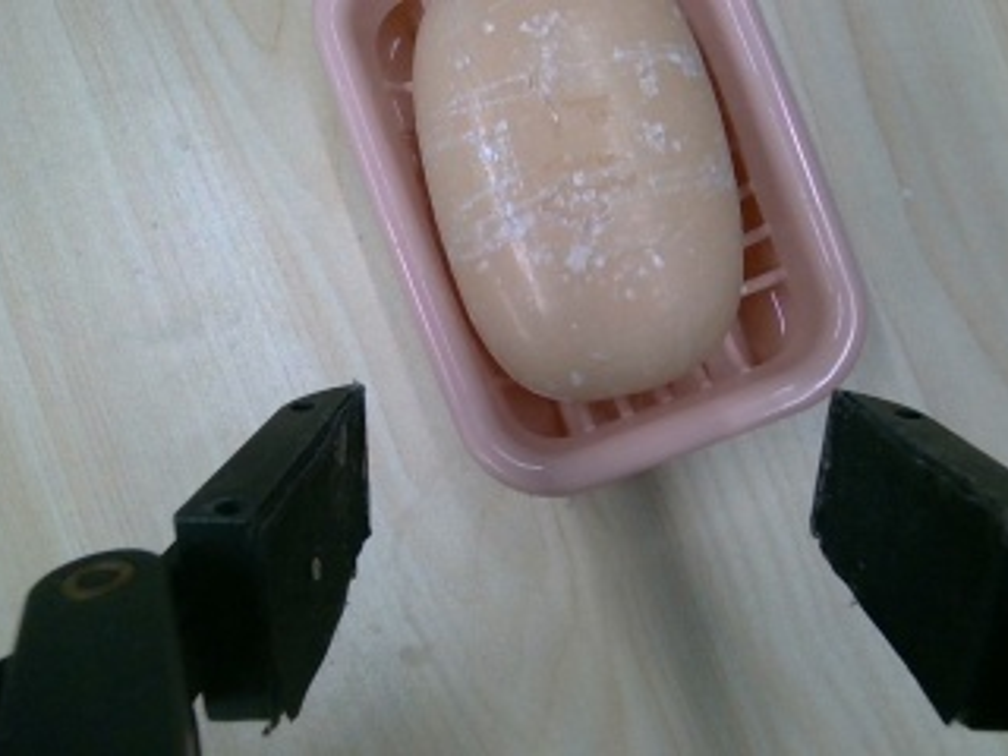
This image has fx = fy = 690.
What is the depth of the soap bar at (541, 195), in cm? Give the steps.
True span ≈ 5.6 cm
Edge pixels: (435, 215), (729, 161)
Span in pixels = √((729 - 435)² + (215 - 161)²) = 299 px
Depth = focal length × true span / span in pixels = 690 × 5.6 / 299 = 12.9 cm
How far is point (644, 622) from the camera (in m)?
0.166
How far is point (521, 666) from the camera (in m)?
0.168
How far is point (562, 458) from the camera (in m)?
0.134
